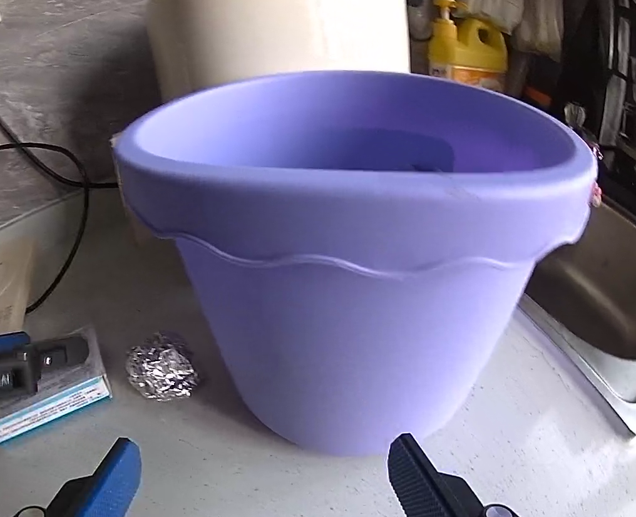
nearer the camera, the bucket at (351, 308) or the foil ball at (163, 377):
The bucket.
the spot at (488, 285) z-depth:
10.3 centimetres.
the spot at (214, 292) observed depth:
12.3 centimetres.
Euclidean the bucket at (351, 308)–the foil ball at (163, 377):
15.3 centimetres.
camera-to-box at (57, 402) distance:
19.3 centimetres.
direct distance the box at (57, 402)–the spot at (336, 403):
18.5 centimetres.
the spot at (570, 297)/the spot at (356, 178) closer to camera:
The spot at (356, 178).
the spot at (109, 287) depth:
31.8 centimetres.
